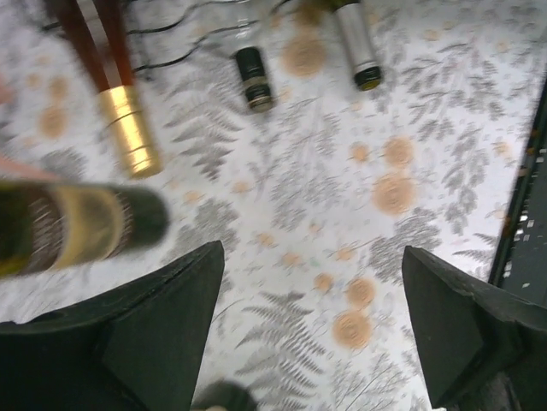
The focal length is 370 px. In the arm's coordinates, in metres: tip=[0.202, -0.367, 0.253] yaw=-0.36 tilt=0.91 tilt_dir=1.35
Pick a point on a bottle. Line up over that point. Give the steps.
Bottle: pixel (32, 226)
Spot straight below the gripper: (354, 234)
Error right in the picture ≈ -0.206 m
Error up in the picture ≈ 0.009 m
Picture right, in the arm's axes = (cos(yaw), sin(yaw)) = (cos(-0.36), sin(-0.36)) = (0.936, -0.352)
Picture up, in the arm's axes = (-sin(yaw), cos(yaw)) = (0.352, 0.936)
Move = error right × picture right + error up × picture up = -0.206 × (0.936, -0.352) + 0.009 × (0.352, 0.936) = (-0.190, 0.081) m
Goal = tip + move = (0.202, -0.367) + (-0.190, 0.081) = (0.012, -0.286) m
Length of the move = √((-0.190)² + 0.081²) = 0.207 m
Lined up before moving (within 0.02 m)? 0.207 ≥ 0.02, so no
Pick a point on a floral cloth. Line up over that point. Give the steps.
Floral cloth: pixel (344, 177)
Spot straight below the gripper: (354, 234)
Error right in the picture ≈ -0.010 m
Error up in the picture ≈ 0.059 m
Picture right, in the arm's axes = (cos(yaw), sin(yaw)) = (cos(-0.36), sin(-0.36)) = (0.936, -0.352)
Picture up, in the arm's axes = (-sin(yaw), cos(yaw)) = (0.352, 0.936)
Move = error right × picture right + error up × picture up = -0.010 × (0.936, -0.352) + 0.059 × (0.352, 0.936) = (0.011, 0.059) m
Goal = tip + move = (0.202, -0.367) + (0.011, 0.059) = (0.213, -0.308) m
Length of the move = √(0.011² + 0.059²) = 0.060 m
Lined up before moving (within 0.02 m)? 0.060 ≥ 0.02, so no
